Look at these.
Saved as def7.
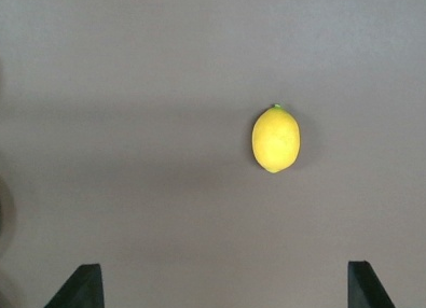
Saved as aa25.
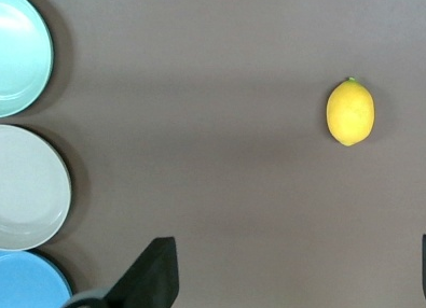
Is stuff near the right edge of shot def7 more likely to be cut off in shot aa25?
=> yes
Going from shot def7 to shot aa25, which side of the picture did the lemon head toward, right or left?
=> right
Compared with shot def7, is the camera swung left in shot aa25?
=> yes
